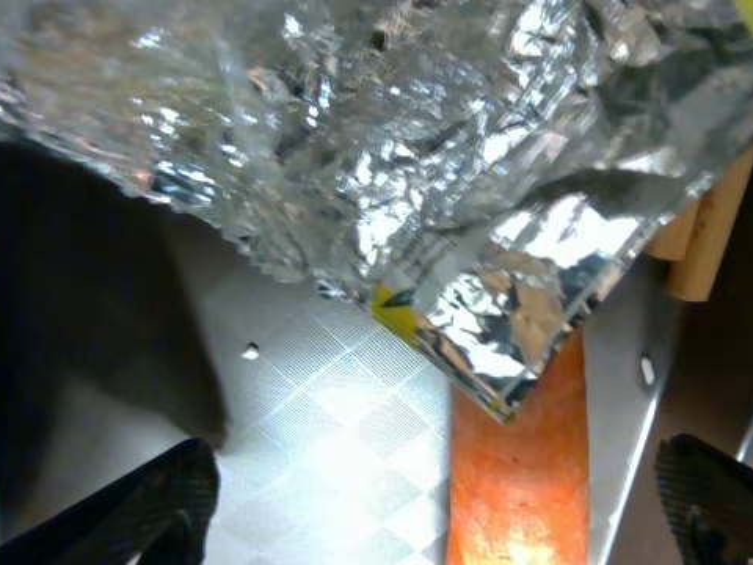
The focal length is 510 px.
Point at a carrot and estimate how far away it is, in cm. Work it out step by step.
Location: (520, 460)
Opposite edges: (452, 448), (587, 448)
Size in the image = 587 − 452 = 135 px
True size ≈ 2.3 cm
Depth = focal length × true size / size in the image = 510 × 2.3 / 135 = 8.7 cm
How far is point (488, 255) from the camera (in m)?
0.062
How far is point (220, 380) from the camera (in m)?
0.096
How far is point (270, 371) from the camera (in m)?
0.096
